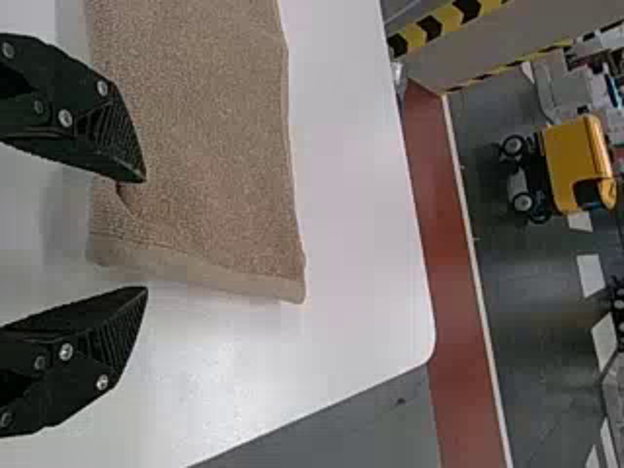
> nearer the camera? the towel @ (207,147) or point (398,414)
The towel @ (207,147).
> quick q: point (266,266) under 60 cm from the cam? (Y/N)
Y.
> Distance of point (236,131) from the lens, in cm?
30.5 cm.
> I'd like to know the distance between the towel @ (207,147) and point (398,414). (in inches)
72.5 in.
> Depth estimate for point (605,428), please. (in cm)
509.8 cm.
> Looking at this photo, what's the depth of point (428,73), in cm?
256.9 cm.
